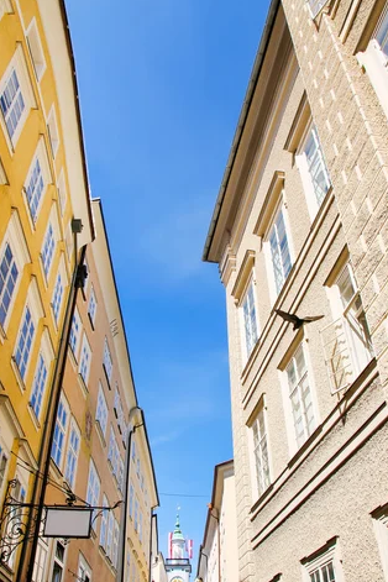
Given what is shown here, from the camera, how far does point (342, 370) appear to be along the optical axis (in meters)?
7.74

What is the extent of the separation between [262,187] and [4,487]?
28.7 feet

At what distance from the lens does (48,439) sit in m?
13.9

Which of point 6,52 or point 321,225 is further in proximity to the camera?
point 6,52

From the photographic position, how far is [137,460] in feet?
117

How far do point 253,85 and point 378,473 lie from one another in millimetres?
9577

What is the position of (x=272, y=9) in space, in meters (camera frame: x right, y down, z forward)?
(1.67, -5.99, 11.40)

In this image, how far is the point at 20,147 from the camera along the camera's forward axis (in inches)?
474

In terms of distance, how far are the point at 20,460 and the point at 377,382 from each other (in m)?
8.48

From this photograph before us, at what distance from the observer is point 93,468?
2023 cm

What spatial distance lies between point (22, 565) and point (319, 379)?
774cm

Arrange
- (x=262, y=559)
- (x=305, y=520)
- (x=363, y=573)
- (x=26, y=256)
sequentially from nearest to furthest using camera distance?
(x=363, y=573), (x=305, y=520), (x=262, y=559), (x=26, y=256)

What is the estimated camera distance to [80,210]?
59.4 ft

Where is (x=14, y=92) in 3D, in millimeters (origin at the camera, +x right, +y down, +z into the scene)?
(-3909, -4330, 11763)

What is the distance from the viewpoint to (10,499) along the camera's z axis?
11085 millimetres

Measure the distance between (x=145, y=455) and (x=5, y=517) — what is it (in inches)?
1146

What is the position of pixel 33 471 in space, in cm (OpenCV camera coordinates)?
(-365, 411, 1255)

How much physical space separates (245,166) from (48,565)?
1129 cm

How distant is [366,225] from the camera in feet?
16.7

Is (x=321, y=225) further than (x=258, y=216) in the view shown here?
No

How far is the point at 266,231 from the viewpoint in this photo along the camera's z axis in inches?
507

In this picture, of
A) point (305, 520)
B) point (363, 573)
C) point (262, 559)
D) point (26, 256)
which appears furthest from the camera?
point (26, 256)

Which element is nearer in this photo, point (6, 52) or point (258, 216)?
point (6, 52)
